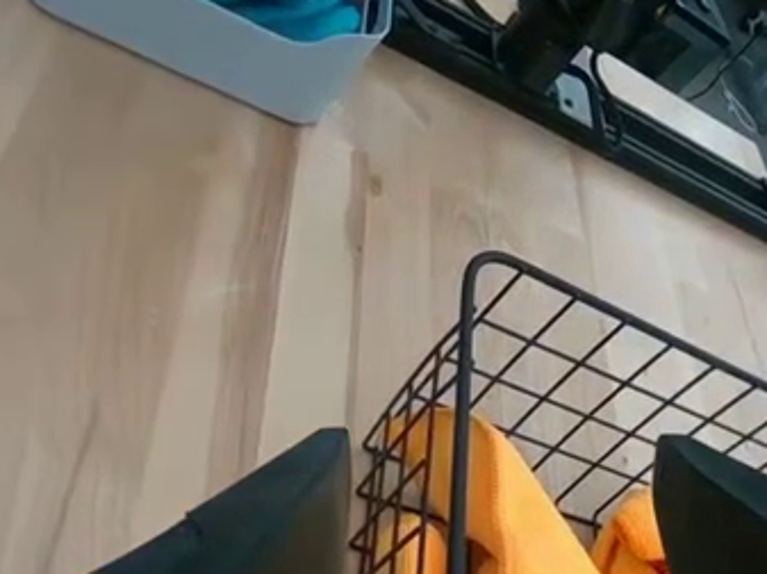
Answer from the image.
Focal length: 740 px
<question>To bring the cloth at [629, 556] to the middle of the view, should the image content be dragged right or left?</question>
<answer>left</answer>
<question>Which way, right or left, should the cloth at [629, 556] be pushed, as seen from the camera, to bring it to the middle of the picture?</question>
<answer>left</answer>
